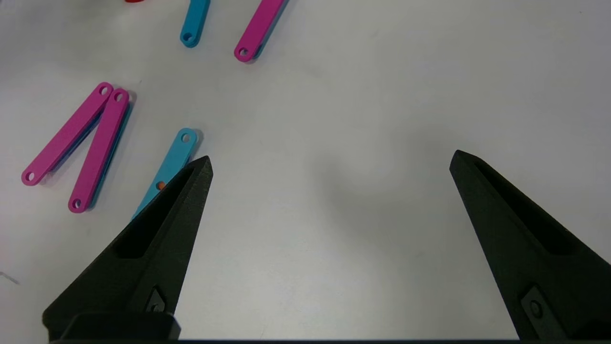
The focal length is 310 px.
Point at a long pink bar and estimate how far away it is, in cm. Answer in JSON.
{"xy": [79, 122], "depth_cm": 31.2}
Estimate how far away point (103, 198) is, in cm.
30.5
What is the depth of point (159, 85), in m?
0.321
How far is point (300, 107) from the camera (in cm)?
29.5
